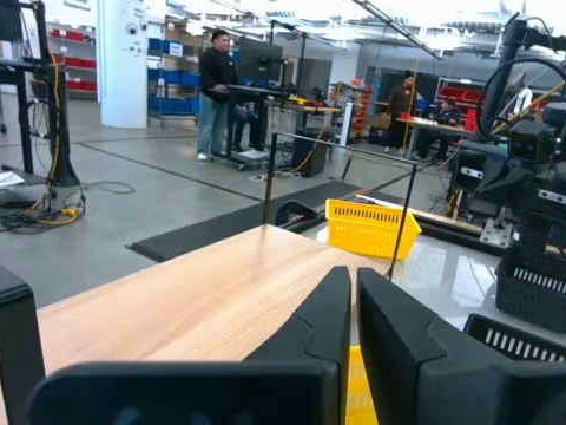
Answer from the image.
In camera coordinates, the surface at x=474, y=19 has a depth of 3.8 m.
In camera coordinates, the surface at x=308, y=19 has a depth of 4.2 m.
In camera coordinates, the surface at x=394, y=52 has a depth of 4.2 m.
In camera coordinates, the surface at x=265, y=85 has a depth of 3.5 m.
In camera coordinates, the surface at x=262, y=91 has a depth of 3.4 m.
In camera coordinates, the surface at x=10, y=76 has a depth of 2.3 m.
